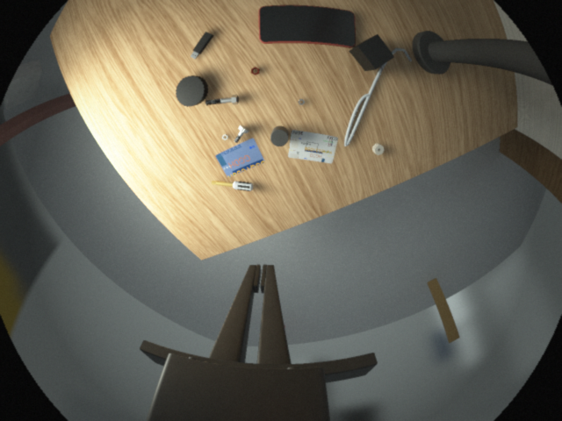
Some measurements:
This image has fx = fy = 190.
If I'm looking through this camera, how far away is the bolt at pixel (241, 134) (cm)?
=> About 30.2 centimeters.
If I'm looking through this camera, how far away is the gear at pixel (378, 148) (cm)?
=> About 30.6 centimeters.
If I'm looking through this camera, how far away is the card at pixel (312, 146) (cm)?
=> About 32.4 centimeters.
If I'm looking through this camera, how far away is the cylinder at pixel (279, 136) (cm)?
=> About 28.4 centimeters.
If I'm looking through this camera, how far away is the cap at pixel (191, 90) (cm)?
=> About 24.5 centimeters.
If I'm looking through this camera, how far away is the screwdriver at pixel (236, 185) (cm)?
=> About 36.1 centimeters.
